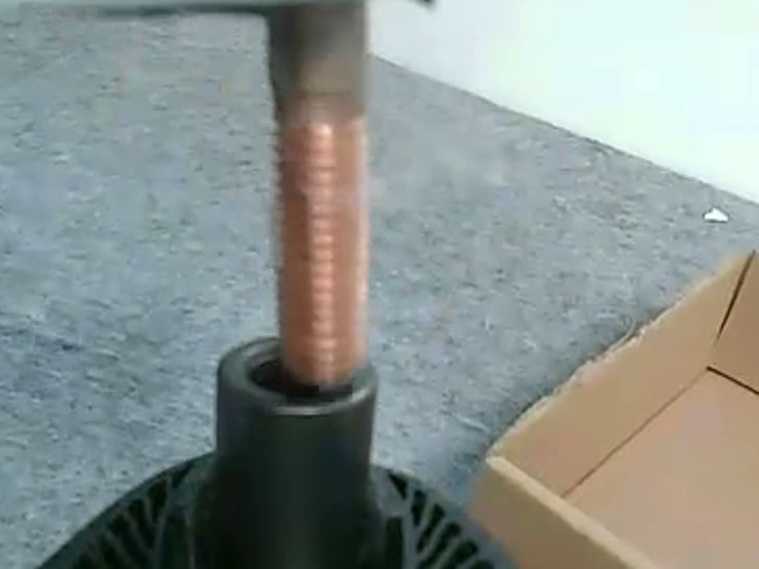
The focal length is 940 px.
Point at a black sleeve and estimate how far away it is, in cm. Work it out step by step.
Pixel: (288, 492)
Opposite edges: (199, 483), (385, 521)
Apparent size = √((385 - 199)² + (521 - 483)²) = 190 px
True size ≈ 2.3 cm
Depth = focal length × true size / apparent size = 940 × 2.3 / 190 = 11.4 cm
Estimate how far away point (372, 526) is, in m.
0.11
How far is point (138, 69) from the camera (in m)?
0.53
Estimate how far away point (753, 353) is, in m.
0.33
